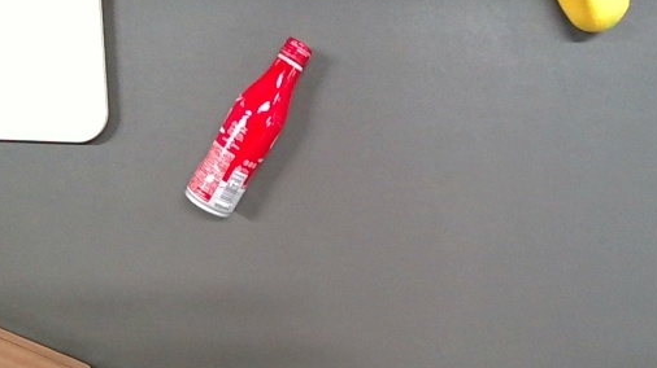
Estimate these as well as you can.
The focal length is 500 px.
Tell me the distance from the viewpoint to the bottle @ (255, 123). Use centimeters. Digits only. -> 47.8
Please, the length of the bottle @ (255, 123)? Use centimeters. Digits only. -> 18.4
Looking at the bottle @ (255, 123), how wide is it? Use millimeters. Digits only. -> 50
